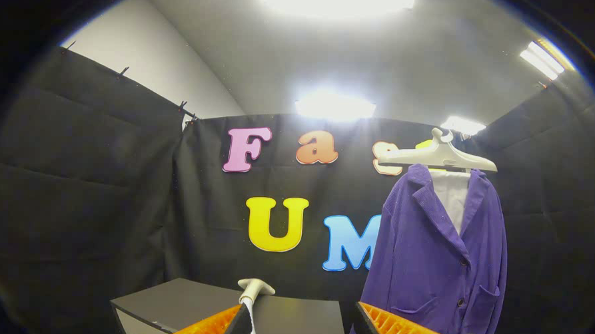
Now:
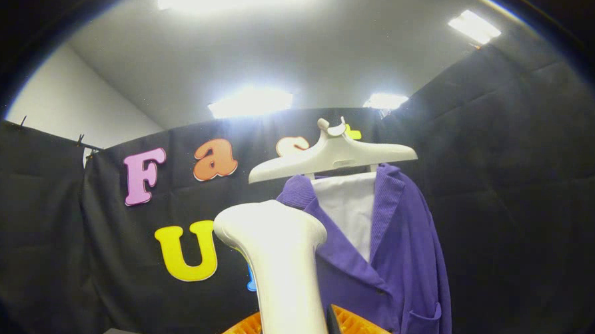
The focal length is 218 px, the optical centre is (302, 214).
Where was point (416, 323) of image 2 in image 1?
[481, 297]
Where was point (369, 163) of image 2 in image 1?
[465, 166]
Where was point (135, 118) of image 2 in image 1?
[226, 101]
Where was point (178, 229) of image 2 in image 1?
[271, 201]
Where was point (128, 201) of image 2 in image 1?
[226, 168]
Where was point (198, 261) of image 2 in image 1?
[283, 234]
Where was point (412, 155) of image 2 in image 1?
[493, 167]
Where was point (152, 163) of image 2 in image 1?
[257, 139]
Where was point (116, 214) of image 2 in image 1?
[211, 177]
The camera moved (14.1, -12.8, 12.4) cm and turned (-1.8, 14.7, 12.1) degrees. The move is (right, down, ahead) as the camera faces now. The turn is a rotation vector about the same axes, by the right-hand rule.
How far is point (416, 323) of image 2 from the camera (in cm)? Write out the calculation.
Same point in image 1: (481, 297)
Lens distortion: too large to triangulate
Estimated depth ≈ 36.5 cm
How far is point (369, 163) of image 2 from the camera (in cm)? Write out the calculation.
Same point in image 1: (465, 166)
Lens distortion: too large to triangulate
Estimated depth ≈ 45.9 cm
